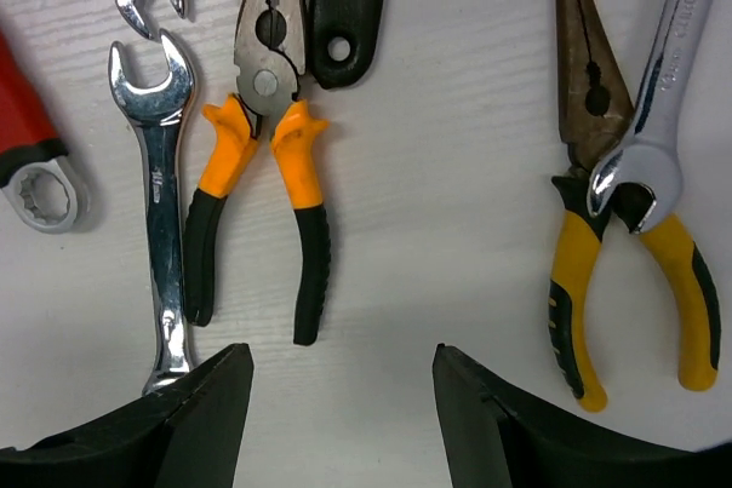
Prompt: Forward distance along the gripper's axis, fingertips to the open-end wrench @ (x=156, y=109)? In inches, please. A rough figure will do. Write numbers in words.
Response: Three inches.

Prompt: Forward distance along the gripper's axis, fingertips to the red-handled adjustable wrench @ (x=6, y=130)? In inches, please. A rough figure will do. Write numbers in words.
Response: Three inches.

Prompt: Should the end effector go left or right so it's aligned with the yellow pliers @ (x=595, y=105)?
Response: Right.

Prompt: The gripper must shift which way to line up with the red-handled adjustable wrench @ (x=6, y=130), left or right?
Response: Left.

